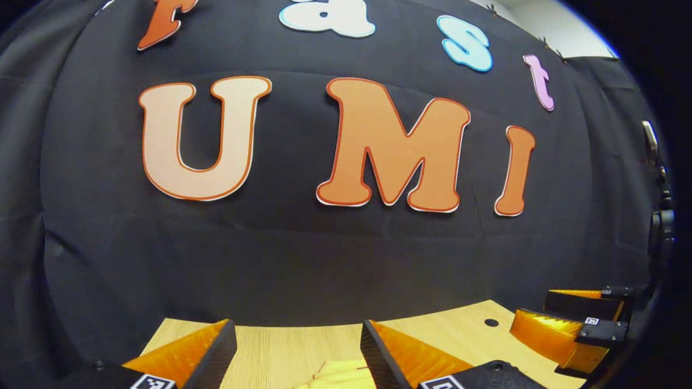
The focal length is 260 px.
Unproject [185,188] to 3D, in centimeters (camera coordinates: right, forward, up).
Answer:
(-37.1, 50.1, 2.5)

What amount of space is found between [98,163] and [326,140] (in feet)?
1.951

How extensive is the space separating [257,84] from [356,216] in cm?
40.7

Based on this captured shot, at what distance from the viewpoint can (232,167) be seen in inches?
20.08

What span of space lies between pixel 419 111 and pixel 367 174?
220 mm

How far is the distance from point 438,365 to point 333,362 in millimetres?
555

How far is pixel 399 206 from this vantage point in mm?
587

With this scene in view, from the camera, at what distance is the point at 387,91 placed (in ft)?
1.756

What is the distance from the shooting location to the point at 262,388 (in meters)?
0.357

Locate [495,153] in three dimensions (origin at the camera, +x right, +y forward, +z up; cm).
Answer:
(43.5, 61.9, 13.9)

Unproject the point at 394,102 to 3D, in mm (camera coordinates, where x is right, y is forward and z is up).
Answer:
(119, 545, 241)

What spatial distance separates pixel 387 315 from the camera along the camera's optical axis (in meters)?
0.643

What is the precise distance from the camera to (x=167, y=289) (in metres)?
0.506

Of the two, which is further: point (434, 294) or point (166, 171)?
point (434, 294)

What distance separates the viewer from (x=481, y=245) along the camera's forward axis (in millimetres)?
664

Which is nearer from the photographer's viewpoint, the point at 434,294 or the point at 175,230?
the point at 175,230

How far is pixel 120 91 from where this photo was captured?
1.386ft

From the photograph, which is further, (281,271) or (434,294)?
(434,294)

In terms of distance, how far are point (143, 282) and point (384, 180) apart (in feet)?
2.269

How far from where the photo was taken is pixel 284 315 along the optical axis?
58.4 centimetres

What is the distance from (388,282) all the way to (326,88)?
0.558 m
